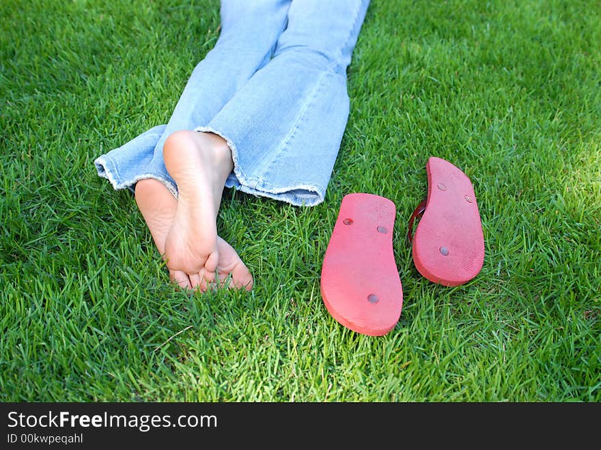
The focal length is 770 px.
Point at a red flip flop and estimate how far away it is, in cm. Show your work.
Pixel: (363, 267)
Edges: (362, 193), (363, 334)
Size in the image = √((363 − 362)² + (334 − 193)²) = 141 px
True size ≈ 21.5 cm
Distance from the camera = focal length × true size ÷ size in the image = 770 × 21.5 ÷ 141 = 117.4 cm
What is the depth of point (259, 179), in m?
1.298
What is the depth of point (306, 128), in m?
1.366
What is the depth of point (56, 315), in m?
1.119
